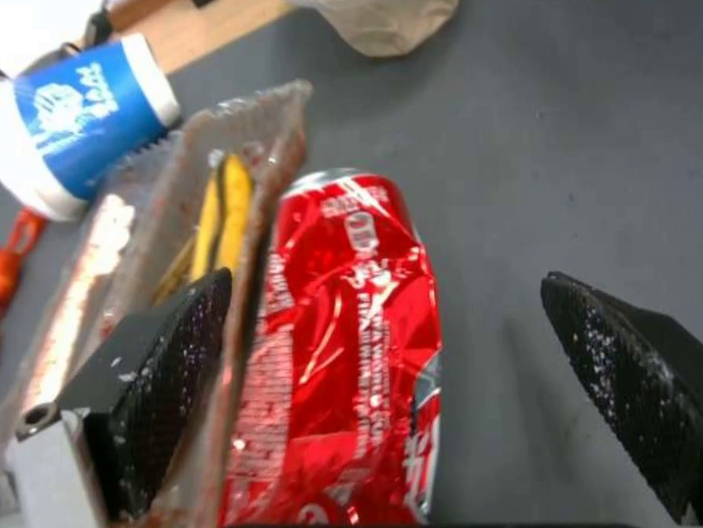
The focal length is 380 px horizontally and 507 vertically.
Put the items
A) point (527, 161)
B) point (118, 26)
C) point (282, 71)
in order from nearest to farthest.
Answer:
point (527, 161) → point (282, 71) → point (118, 26)

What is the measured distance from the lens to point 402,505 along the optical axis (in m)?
0.113

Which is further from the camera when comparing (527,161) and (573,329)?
(527,161)

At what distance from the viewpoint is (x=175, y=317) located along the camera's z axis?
0.093 m

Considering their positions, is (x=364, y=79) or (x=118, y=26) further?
(x=118, y=26)

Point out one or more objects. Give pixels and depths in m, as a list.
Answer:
- tray (211, 238): 0.203 m

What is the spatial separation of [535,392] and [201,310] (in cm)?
11.3

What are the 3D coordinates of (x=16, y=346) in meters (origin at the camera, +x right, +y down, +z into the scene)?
(-0.249, 0.046, 0.278)

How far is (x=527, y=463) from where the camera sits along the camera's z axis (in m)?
0.124

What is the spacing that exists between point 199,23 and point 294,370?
0.405 meters

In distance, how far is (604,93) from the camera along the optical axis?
176 mm

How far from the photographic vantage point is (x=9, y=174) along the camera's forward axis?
0.879 feet

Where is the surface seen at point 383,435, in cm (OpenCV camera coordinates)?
(1.0, 4.2, 12.4)

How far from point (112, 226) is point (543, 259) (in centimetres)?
25.9

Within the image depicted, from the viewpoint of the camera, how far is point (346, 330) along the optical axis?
0.140 meters

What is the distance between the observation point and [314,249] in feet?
0.492

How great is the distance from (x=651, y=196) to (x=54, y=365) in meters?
0.315

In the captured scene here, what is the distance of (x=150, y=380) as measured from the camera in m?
0.079
